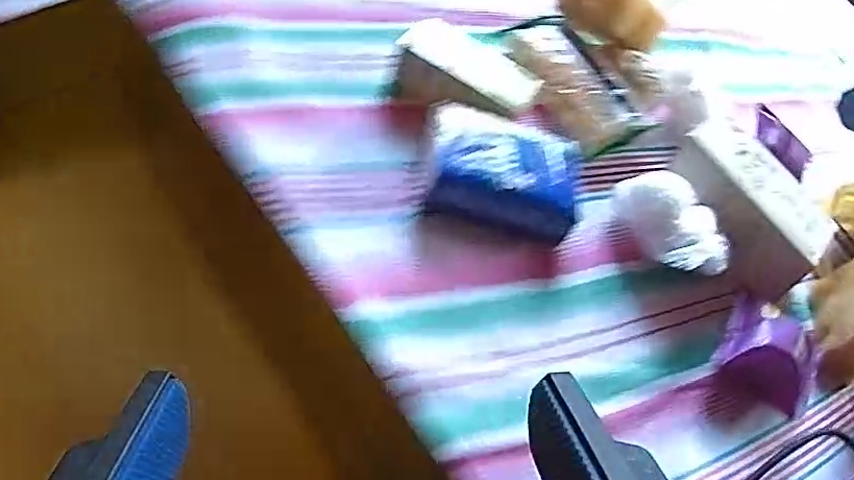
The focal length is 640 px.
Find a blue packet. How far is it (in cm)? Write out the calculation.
Position in the image: (489, 170)
Edge pixels: (427, 154), (575, 192)
Span in the image = sqrt((575 - 427)**2 + (192 - 154)**2) = 153 px
Actual span ~ 7.4 cm
Depth = focal length * actual span / span in the image = 640 * 7.4 / 153 = 31.0 cm
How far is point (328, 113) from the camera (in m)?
0.327
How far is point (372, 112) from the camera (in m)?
0.335
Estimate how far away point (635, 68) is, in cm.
37.0
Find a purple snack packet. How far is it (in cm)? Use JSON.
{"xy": [767, 354], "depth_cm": 25.4}
